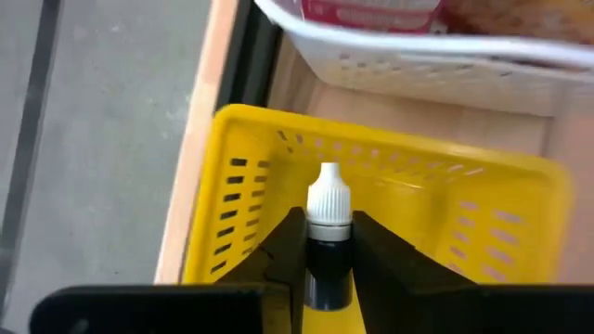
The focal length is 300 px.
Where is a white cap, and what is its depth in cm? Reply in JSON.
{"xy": [329, 195], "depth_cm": 9.7}
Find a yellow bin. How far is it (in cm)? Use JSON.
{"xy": [471, 200], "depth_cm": 12.3}
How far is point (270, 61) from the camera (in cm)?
14.6
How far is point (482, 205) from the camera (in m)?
0.115
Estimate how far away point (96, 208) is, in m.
1.108
